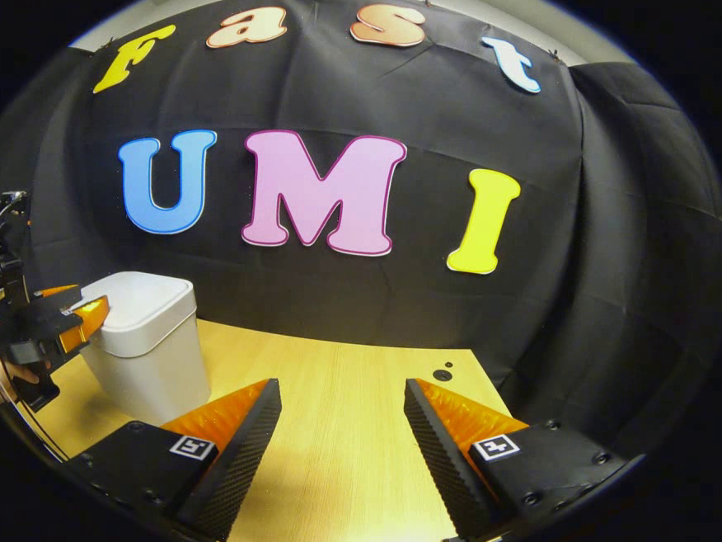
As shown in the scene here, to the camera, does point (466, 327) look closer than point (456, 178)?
No

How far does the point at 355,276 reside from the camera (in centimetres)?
62.1

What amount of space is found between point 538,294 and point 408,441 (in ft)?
1.934

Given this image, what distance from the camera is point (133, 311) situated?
10.09 inches

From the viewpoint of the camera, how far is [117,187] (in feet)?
1.536

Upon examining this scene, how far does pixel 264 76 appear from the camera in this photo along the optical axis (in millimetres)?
413

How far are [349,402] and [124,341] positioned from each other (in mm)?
450

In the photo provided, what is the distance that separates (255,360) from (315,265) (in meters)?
0.305

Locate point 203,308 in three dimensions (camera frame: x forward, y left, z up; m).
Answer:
(0.665, 0.453, -0.124)

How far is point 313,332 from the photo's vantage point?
70.9cm

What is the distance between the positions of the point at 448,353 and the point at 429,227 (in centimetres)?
43.9

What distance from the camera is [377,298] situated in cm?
65.4

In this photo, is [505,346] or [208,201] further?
[505,346]

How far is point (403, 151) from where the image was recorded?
49.7 cm

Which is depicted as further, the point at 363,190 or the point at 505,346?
the point at 505,346

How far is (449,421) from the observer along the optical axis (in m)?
0.093

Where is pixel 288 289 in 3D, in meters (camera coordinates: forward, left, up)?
(0.638, 0.178, -0.051)

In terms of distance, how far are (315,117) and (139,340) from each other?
556mm

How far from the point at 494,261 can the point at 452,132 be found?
0.364 m

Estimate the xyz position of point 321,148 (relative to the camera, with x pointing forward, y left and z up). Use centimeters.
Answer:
(49.2, 7.5, 28.8)

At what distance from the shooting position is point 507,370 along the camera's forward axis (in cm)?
80.1
